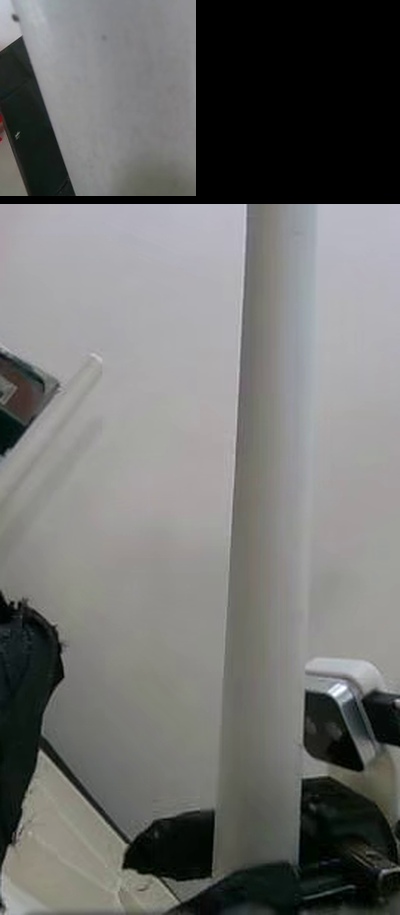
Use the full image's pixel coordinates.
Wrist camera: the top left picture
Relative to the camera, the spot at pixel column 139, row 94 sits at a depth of 5.0 centimeters.
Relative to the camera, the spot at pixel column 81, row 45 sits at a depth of 5.0 centimeters.
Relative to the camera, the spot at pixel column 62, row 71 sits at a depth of 5.4 centimeters.
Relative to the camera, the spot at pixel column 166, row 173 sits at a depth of 5.0 centimeters.
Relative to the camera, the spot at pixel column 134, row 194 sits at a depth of 5.2 centimeters.
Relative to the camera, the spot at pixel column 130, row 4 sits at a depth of 4.7 centimeters.
